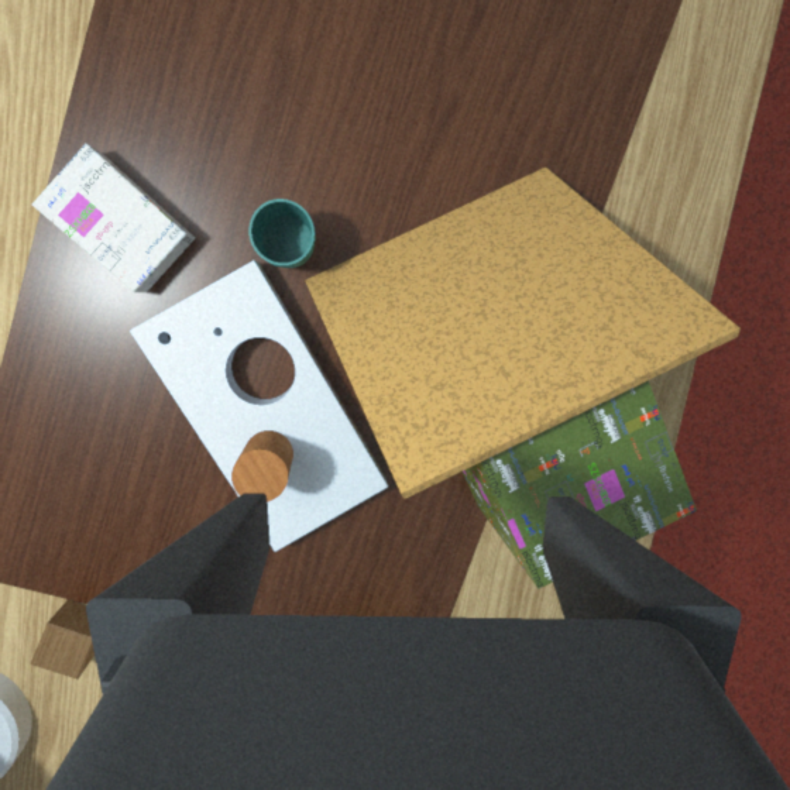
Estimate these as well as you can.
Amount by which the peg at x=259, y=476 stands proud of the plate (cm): 4.9
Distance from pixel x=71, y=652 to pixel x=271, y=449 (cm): 19.9
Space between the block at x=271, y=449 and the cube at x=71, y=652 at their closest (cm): 12.6
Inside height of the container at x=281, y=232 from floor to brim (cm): 4.7
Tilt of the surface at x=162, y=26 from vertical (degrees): 90
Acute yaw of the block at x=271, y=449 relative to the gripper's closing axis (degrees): 60
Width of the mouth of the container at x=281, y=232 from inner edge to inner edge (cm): 3.4
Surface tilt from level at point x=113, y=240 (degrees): 0
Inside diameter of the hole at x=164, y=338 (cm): 0.8
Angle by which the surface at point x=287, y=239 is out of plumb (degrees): 90
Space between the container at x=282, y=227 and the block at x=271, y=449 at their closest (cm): 0.6
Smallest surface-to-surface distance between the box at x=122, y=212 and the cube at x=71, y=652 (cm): 21.9
